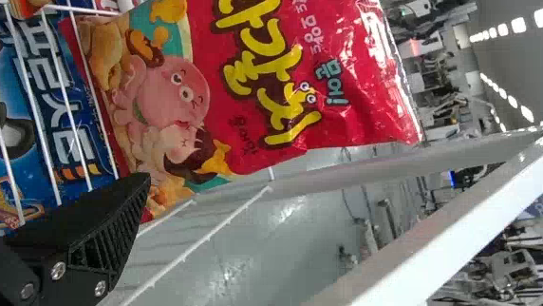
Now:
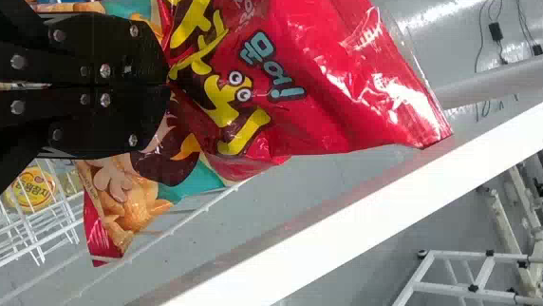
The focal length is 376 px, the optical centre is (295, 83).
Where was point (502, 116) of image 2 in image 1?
[487, 187]
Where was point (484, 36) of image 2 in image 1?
hidden
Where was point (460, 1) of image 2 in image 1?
hidden
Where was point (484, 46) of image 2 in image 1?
hidden
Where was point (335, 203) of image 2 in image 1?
[376, 269]
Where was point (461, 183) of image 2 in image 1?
[471, 247]
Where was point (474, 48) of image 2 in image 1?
hidden
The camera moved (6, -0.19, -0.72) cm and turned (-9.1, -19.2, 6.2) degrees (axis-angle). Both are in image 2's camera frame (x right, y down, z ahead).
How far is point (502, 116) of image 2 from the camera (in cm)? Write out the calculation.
In image 1: (487, 187)
Lens distortion: small
Without the rotation = (487, 187) rotated by (9.1, 19.2, -6.2) degrees = (688, 110)
Disparity in x = 688 - 502 = 186 px
Pixels from centre = 688 - 295 = 393 px
Depth = (focal length * move right - pixels from centre * move ahead) / disparity = (376 * 6 - 393 * (-0.72)) / 186 = (2256 - (-282.96)) / 186 = 2538.96 / 186 = 13.7 cm
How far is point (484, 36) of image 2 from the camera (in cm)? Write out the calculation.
In image 1: hidden, so can't triangulate
Depth by eye ~ 364.8 cm
